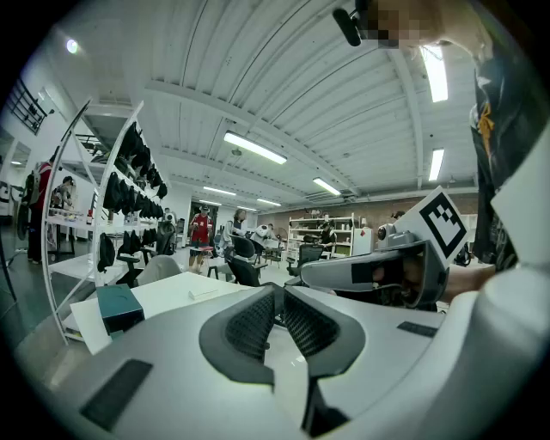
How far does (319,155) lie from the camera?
2657mm

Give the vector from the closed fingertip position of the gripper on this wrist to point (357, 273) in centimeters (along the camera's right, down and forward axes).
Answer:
(7.1, -0.2, 0.3)

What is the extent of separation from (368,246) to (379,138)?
292.0cm

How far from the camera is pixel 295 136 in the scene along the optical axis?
214.3 cm

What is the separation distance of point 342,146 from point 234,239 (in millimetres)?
2599

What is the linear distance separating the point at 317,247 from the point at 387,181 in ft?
10.285

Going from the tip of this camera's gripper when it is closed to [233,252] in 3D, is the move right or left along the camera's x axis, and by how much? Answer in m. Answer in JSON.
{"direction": "left", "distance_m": 0.398}

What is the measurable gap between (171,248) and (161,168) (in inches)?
99.84

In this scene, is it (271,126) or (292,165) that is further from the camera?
(292,165)

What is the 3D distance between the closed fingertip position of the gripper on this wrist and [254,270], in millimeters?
864

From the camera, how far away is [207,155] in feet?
9.467

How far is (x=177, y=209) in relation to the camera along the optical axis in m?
4.067

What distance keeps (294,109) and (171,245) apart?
387.9 centimetres

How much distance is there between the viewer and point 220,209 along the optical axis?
458.7 cm

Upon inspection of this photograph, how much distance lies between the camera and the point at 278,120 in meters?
1.813

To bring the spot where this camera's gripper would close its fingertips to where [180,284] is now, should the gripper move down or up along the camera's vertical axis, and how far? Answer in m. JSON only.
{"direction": "down", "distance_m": 0.339}

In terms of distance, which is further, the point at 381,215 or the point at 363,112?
the point at 381,215

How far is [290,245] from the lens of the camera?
4.967 m

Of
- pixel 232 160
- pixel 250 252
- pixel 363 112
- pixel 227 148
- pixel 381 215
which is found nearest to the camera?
pixel 250 252

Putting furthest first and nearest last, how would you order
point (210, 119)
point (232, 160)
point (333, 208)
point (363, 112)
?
point (333, 208), point (232, 160), point (210, 119), point (363, 112)

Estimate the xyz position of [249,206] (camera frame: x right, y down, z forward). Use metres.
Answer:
(-1.094, -0.591, 4.962)

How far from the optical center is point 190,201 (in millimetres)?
4320

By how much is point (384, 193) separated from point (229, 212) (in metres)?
5.472

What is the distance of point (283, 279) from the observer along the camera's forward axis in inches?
124.06

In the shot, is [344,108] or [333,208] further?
[333,208]

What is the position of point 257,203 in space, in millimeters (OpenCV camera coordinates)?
(-802, -732, 5034)

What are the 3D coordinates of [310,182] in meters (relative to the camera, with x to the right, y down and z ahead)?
(1.079, -1.292, 4.102)
